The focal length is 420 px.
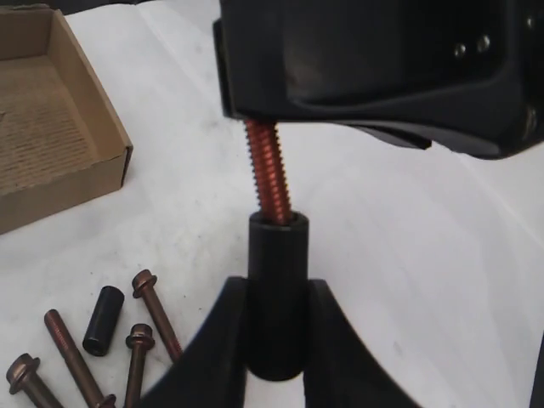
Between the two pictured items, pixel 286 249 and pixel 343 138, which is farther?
pixel 343 138

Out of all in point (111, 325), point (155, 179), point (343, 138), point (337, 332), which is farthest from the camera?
point (343, 138)

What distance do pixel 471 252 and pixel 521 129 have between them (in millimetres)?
385

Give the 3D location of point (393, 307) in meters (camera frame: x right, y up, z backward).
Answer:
(0.103, -0.104, -0.362)

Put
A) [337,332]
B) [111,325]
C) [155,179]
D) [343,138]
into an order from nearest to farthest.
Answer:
[337,332], [111,325], [155,179], [343,138]

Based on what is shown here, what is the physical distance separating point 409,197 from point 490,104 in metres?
0.378

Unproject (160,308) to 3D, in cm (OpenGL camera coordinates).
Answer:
(-7.1, -7.8, -26.8)

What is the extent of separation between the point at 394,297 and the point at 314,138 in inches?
7.35

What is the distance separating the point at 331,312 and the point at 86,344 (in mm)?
197

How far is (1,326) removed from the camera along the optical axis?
0.795ft

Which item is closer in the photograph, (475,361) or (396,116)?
(396,116)

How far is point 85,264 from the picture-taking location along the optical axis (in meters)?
0.281

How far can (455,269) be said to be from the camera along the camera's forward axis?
42.3 centimetres

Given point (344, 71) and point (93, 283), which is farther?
point (93, 283)

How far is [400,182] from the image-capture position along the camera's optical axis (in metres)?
0.476

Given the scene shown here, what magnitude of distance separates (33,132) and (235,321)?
0.302 meters

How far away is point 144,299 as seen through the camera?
0.886 ft

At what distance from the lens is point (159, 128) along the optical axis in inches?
15.04

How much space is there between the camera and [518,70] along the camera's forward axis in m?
0.099

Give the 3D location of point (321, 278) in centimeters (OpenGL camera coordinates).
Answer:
(4.1, -7.6, -34.7)

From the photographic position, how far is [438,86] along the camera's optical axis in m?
0.100

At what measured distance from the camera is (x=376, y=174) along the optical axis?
18.40 inches

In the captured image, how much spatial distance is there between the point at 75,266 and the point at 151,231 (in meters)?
0.057
